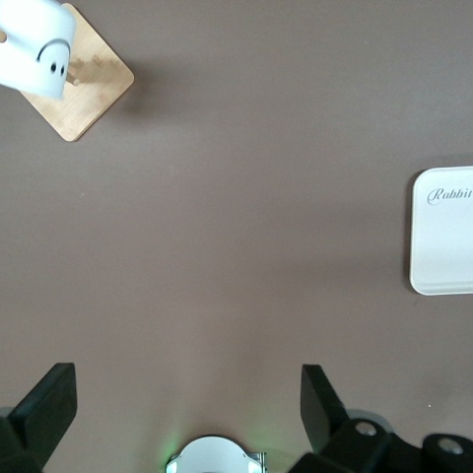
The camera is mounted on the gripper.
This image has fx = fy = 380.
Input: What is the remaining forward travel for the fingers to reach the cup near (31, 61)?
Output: About 0.222 m.
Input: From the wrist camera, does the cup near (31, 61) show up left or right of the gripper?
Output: Should be left.
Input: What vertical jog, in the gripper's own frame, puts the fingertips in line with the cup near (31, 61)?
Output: The gripper should go 0.217 m up.
